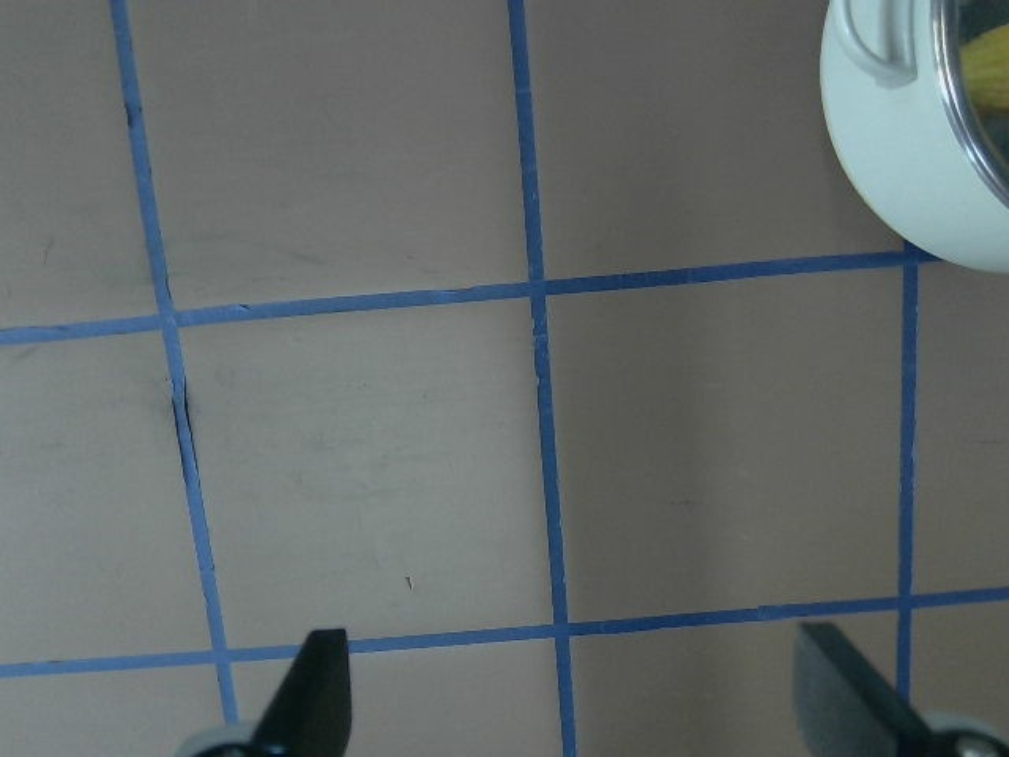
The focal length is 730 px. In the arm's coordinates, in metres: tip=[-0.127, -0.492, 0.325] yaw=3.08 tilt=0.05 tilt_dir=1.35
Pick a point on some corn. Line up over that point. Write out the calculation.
Corn: at (986, 54)
Spot straight below the gripper: (532, 390)
Offset right in the image ≈ 0.235 m
Offset up in the image ≈ 0.189 m
Image right, in the arm's axes = (cos(yaw), sin(yaw)) = (cos(3.08), sin(3.08)) = (-0.998, 0.062)
Image up, in the arm's axes = (-sin(yaw), cos(yaw)) = (-0.062, -0.998)
Move = offset right * image right + offset up * image up = 0.235 * (-0.998, 0.062) + 0.189 * (-0.062, -0.998) = (-0.246, -0.174) m
New position = tip + move = (-0.127, -0.492) + (-0.246, -0.174) = (-0.373, -0.666) m
Distance to move = sqrt((-0.246)^2 + (-0.174)^2) = 0.301 m
Lined up already (within 0.02 m)? 0.301 >= 0.02, so no
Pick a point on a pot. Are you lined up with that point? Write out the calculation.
Pot: at (923, 158)
Spot straight below the gripper: (532, 390)
Offset right in the image ≈ 0.191 m
Offset up in the image ≈ 0.133 m
Image right, in the arm's axes = (cos(yaw), sin(yaw)) = (cos(3.08), sin(3.08)) = (-0.998, 0.062)
Image up, in the arm's axes = (-sin(yaw), cos(yaw)) = (-0.062, -0.998)
Move = offset right * image right + offset up * image up = 0.191 * (-0.998, 0.062) + 0.133 * (-0.062, -0.998) = (-0.199, -0.121) m
New position = tip + move = (-0.127, -0.492) + (-0.199, -0.121) = (-0.326, -0.613) m
Distance to move = sqrt((-0.199)^2 + (-0.121)^2) = 0.233 m
Lined up (within 0.02 m)? 0.233 >= 0.02, so no
